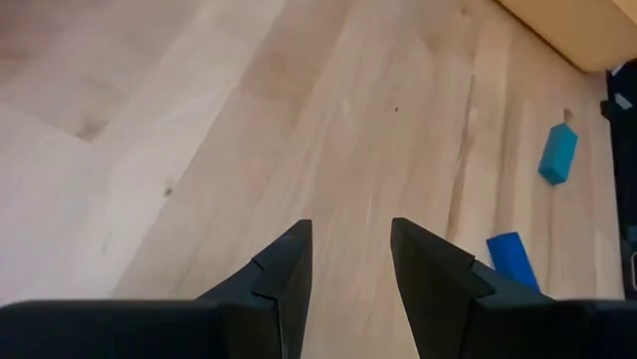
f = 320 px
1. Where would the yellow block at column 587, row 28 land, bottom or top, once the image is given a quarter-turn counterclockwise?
Top.
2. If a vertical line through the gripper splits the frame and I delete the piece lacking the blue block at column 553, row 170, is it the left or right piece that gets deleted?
Left.
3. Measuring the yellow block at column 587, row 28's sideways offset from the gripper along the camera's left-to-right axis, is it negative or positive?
Positive.
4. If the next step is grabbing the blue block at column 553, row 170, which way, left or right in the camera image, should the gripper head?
Right.
